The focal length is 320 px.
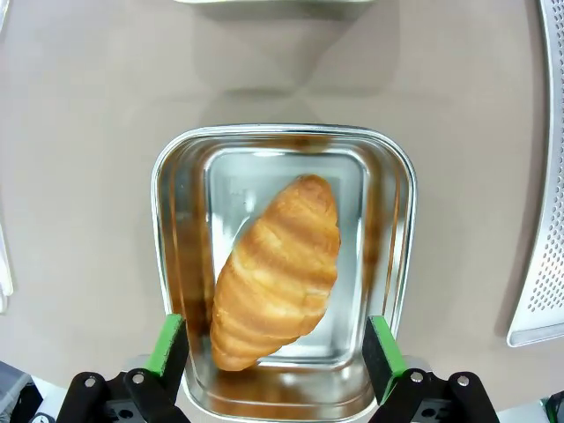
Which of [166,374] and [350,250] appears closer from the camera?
[166,374]

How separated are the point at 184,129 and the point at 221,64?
0.155 ft

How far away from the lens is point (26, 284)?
0.806 feet

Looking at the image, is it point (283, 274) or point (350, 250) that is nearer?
point (283, 274)

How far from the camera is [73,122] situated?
7.61 inches

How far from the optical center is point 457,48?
162 millimetres

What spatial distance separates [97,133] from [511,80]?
0.955 feet

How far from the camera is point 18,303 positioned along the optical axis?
0.26m

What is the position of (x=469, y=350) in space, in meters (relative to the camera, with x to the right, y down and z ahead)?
(0.164, 0.117, 0.231)

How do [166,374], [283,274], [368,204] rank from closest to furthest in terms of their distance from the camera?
[166,374] → [283,274] → [368,204]

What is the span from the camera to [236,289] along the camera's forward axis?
0.17m

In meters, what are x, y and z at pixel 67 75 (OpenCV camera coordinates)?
(-0.160, -0.106, 0.182)

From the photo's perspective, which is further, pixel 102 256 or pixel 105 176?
pixel 102 256

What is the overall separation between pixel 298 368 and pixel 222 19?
0.24 metres

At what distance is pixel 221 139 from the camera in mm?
166

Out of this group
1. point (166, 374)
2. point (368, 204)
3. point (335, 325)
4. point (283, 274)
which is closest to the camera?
point (166, 374)

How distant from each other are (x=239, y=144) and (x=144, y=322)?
6.73 inches

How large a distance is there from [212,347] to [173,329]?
96 mm

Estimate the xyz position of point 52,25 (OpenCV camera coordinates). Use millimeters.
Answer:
(-181, -151, 169)

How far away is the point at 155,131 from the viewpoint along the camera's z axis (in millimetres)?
193

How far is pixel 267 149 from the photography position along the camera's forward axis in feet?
0.61

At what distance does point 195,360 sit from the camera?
18.9cm

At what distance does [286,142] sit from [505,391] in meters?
0.34
